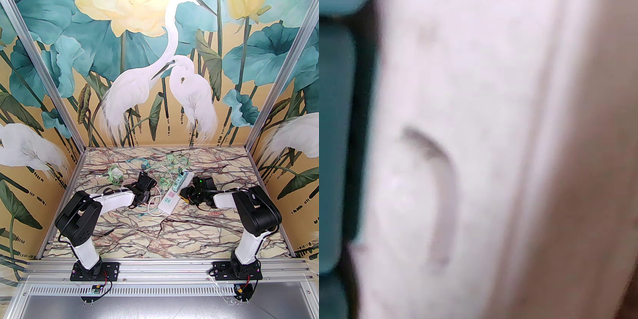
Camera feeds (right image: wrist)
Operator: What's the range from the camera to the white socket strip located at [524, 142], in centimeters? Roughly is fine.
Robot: 5 centimetres.
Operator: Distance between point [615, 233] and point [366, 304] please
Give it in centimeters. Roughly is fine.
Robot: 4 centimetres.
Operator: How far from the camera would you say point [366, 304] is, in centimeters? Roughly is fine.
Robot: 8 centimetres.
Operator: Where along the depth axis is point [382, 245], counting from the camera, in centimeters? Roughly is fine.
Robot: 8 centimetres.
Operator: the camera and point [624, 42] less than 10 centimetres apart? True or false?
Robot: True.
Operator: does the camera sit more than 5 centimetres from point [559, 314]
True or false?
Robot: True.
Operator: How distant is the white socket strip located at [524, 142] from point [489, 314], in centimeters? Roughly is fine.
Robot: 2 centimetres.
